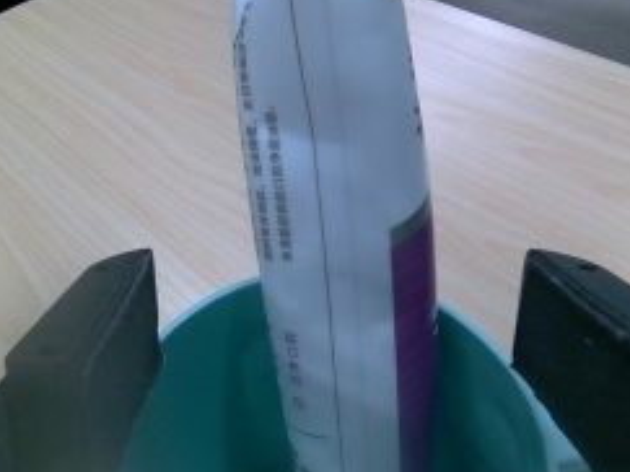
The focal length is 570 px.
Which is more close to camera, point [423, 224] or point [84, 439]?
Answer: point [84, 439]
How much distance separates the camera from the tube?
Answer: roughly 10.7 centimetres
Where in the image do you see the cup, and how far from the camera (in cm)?
Answer: [193, 457], 14.5 centimetres
